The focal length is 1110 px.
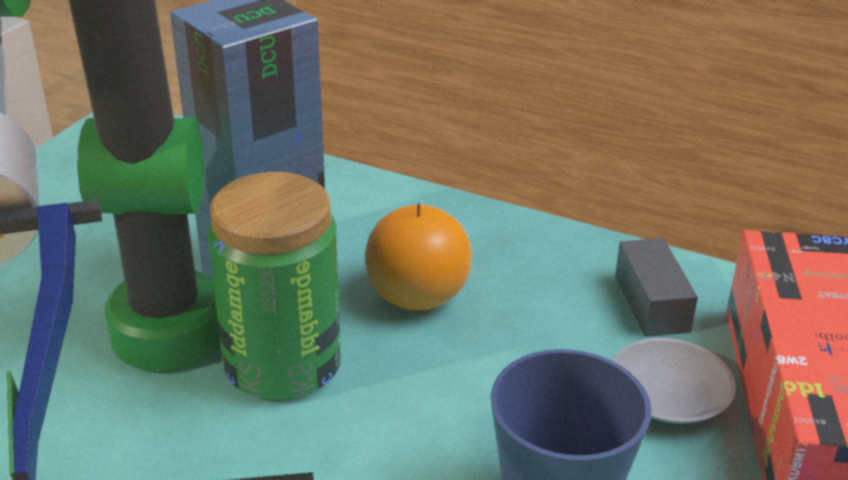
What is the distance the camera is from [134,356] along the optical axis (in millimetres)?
715

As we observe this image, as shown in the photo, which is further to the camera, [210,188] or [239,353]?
[210,188]

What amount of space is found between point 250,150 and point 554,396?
247 mm

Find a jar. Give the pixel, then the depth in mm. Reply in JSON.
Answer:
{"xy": [276, 284], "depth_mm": 645}

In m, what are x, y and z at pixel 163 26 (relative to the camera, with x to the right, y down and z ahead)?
(-0.618, -0.506, 2.637)

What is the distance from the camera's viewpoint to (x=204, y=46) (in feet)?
2.22

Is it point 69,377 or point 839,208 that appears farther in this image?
point 839,208

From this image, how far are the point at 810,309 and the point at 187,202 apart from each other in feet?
1.25

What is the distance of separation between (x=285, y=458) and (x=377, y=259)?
154mm

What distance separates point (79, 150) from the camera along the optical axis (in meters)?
0.65

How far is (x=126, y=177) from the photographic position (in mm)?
648

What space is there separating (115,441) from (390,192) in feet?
1.07

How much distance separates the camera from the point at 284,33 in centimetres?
68.2

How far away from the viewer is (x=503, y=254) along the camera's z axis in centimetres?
83.7

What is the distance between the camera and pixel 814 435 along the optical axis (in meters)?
0.59

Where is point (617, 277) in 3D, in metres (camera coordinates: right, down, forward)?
(0.141, 0.027, 0.810)

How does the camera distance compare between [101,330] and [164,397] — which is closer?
[164,397]

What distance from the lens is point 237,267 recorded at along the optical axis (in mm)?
642
